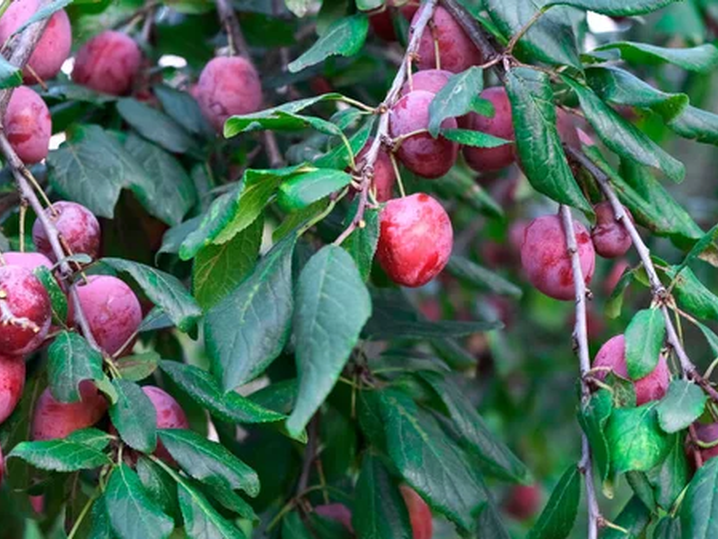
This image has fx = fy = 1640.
Question: What's the physical length of the green leaf at (325, 327)?
Answer: 6.6 centimeters

Question: Where along the depth axis is the green leaf at (325, 327), counting from the camera?
Answer: 57.9 centimeters

